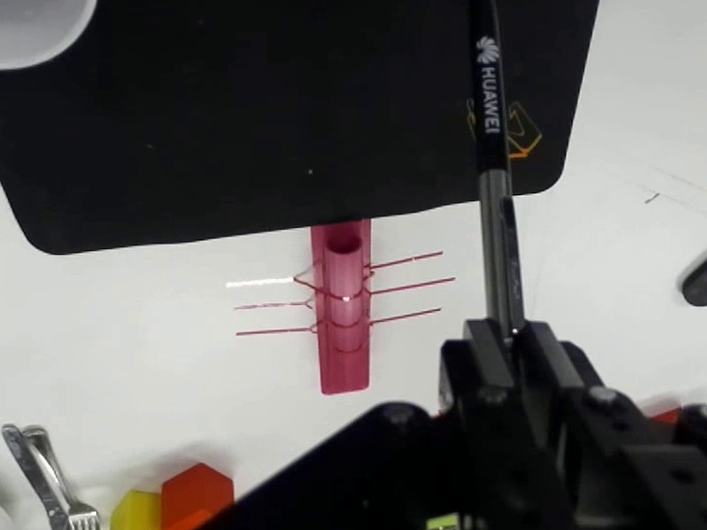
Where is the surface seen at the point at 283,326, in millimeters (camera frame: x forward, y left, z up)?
(576, 57, -51)

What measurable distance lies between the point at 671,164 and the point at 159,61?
0.382 meters

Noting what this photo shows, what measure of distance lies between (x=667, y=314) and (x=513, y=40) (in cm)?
35.8

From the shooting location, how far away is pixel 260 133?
0.451 meters

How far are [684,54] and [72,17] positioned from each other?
1.265ft

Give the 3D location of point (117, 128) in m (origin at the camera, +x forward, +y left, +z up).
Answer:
(0.433, 0.141, 0.082)

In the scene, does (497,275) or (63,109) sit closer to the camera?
(497,275)

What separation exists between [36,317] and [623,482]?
0.497 metres

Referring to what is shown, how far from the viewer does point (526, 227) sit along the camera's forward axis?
557mm

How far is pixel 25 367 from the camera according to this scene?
21.84 inches

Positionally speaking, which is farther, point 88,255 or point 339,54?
point 88,255

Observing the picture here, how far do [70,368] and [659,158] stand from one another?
487mm

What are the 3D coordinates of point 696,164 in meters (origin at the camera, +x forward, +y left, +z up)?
(0.542, -0.270, 0.080)

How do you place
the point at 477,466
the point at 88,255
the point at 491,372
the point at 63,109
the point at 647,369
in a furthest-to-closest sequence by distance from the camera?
the point at 647,369
the point at 88,255
the point at 63,109
the point at 491,372
the point at 477,466

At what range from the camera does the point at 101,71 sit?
0.409m

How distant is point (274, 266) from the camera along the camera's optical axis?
0.531 meters

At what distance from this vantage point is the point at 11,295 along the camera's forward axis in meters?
0.505

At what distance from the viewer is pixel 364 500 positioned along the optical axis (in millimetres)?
103

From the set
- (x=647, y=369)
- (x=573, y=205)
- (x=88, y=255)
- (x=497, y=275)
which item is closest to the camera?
(x=497, y=275)

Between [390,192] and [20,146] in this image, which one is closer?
[20,146]

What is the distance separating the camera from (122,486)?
68.8 cm

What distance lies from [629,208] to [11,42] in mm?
452

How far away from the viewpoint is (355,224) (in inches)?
20.25
